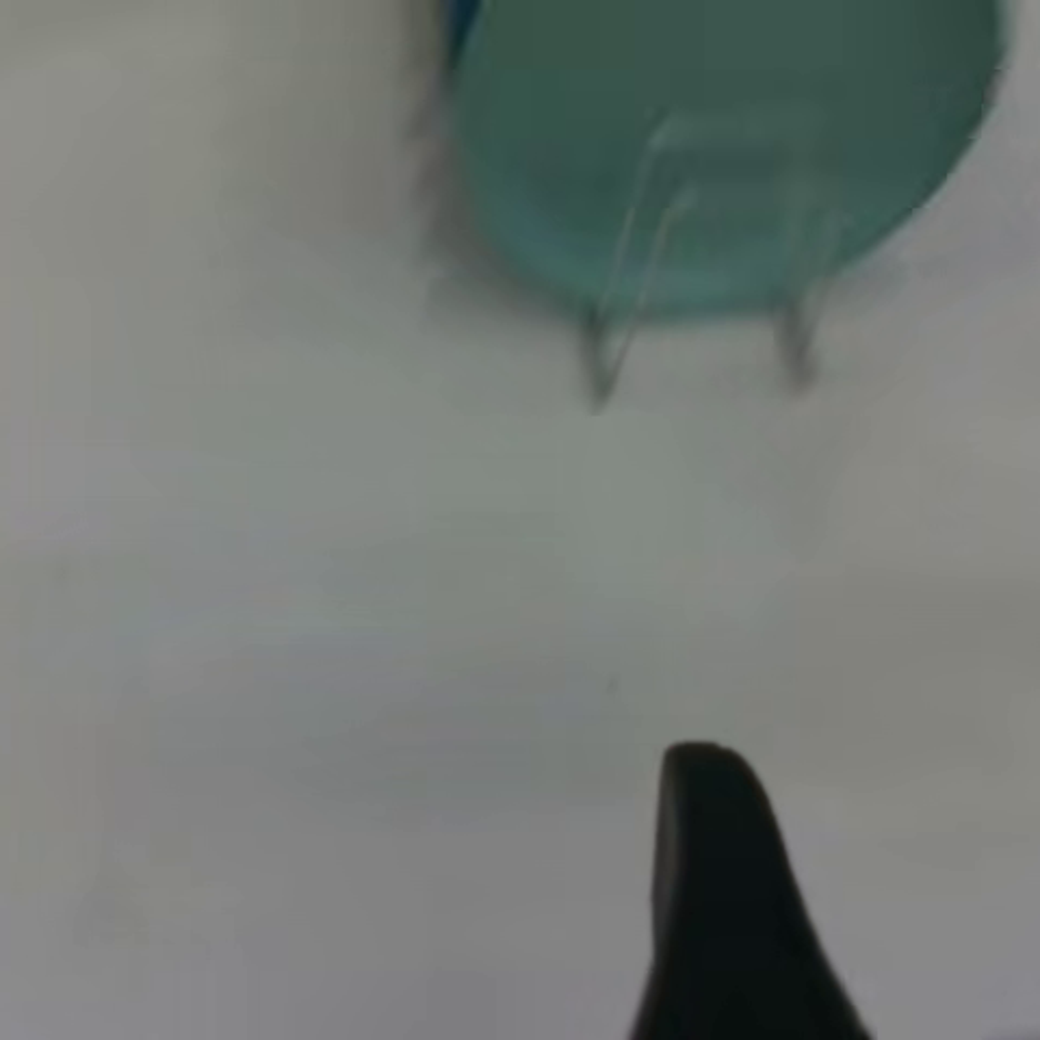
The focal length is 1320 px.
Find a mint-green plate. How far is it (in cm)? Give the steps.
Location: (804, 120)
Opposite edges: (460, 157), (960, 157)
Apparent size = 960 − 460 = 500 px
Actual size ≈ 19.1 cm
Depth = focal length × actual size ÷ apparent size = 1320 × 19.1 ÷ 500 = 50.4 cm
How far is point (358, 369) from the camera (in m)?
0.556
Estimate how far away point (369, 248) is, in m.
0.592
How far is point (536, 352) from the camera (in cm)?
55.7
